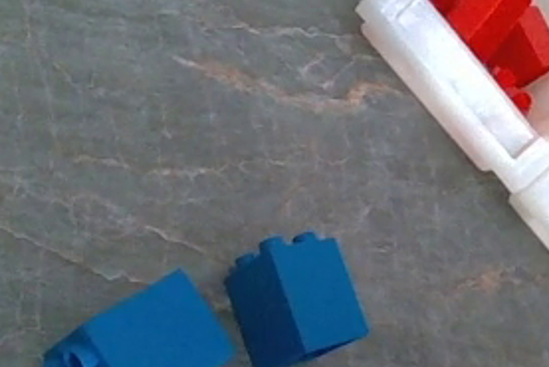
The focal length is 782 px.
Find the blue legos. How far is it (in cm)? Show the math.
Pixel: (298, 302)
Edges: (271, 239), (315, 356)
Size in pixels = √((315 - 271)² + (356 - 239)²) = 125 px
Physical size ≈ 4.3 cm
Distance from the camera = focal length × physical size / size in pixels = 782 × 4.3 / 125 = 26.9 cm
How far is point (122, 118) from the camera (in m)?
0.285
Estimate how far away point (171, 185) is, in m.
0.289
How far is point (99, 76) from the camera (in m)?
0.285
